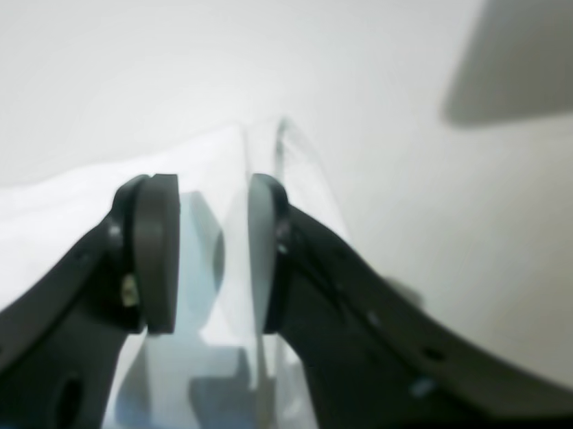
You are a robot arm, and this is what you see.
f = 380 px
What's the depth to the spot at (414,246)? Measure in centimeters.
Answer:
14.8 centimeters
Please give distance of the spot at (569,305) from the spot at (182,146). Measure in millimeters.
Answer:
153 millimeters
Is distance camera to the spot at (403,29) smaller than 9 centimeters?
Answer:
No
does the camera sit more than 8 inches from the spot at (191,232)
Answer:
No
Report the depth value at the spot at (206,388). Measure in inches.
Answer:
5.4 inches
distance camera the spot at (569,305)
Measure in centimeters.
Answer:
14.7 centimeters
